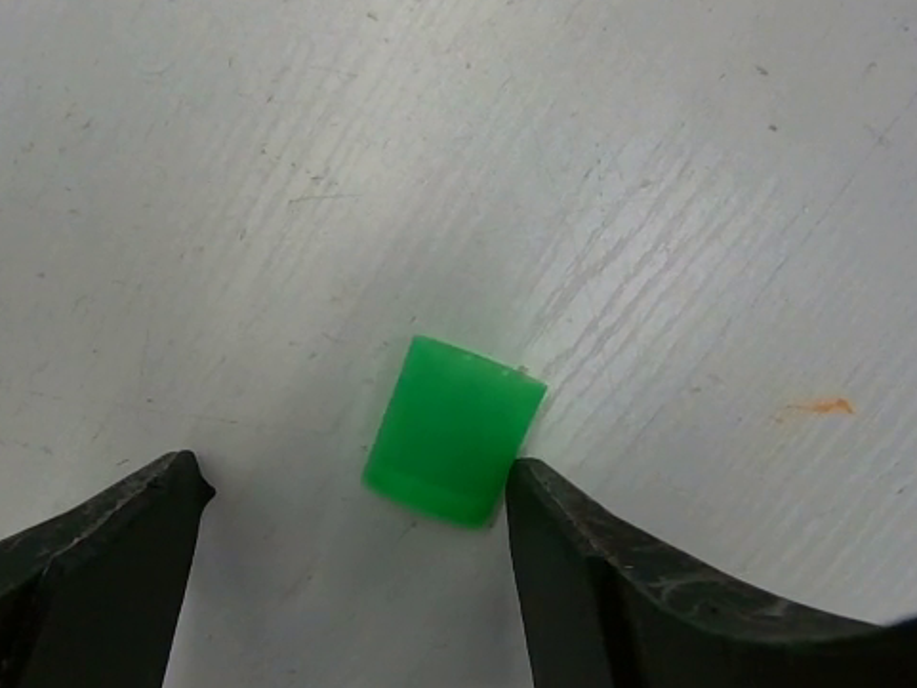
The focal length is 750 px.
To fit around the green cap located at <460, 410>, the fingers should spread 0.027 meters.
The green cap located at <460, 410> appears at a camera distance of 0.146 meters.
